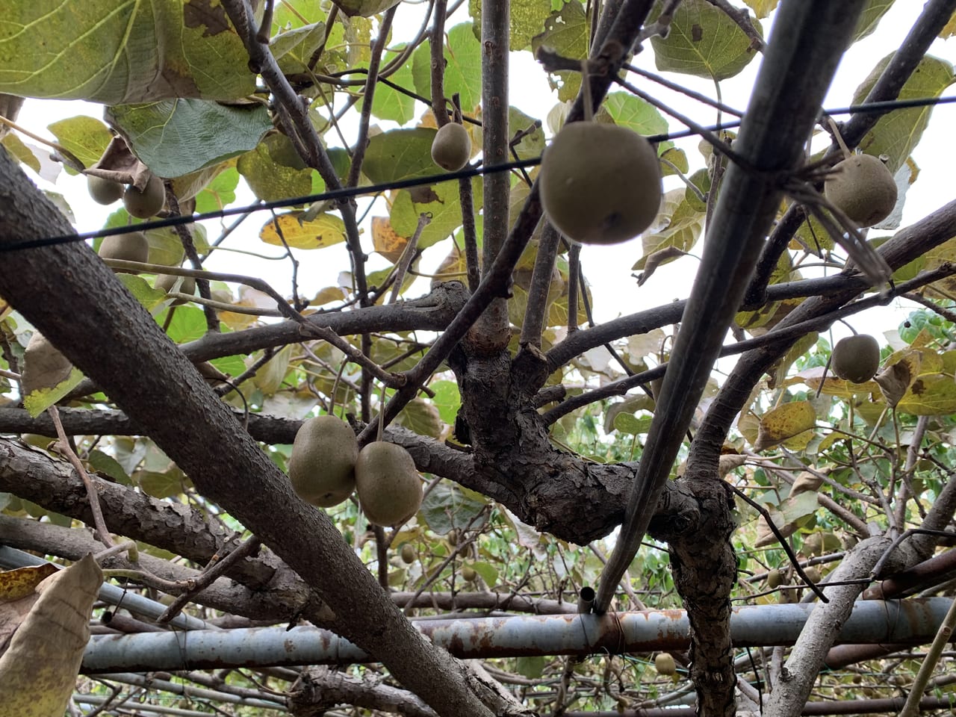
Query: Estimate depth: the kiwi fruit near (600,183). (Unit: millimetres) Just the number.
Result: 387
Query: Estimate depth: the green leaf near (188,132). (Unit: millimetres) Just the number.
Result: 623
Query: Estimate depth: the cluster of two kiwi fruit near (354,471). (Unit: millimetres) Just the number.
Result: 629
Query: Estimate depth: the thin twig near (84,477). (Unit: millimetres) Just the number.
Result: 674
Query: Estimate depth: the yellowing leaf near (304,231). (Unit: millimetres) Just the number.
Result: 954
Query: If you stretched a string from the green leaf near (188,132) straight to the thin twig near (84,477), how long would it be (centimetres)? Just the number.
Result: 28.4
